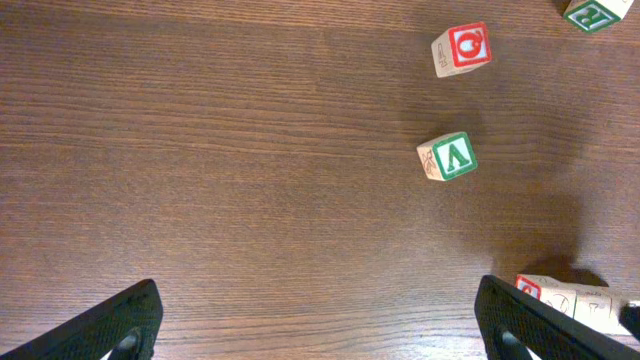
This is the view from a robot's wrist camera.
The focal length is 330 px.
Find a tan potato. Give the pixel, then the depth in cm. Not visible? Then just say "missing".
missing
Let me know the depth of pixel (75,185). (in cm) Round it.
26 cm
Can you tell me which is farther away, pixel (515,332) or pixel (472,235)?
pixel (472,235)
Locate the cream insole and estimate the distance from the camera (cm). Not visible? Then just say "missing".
missing
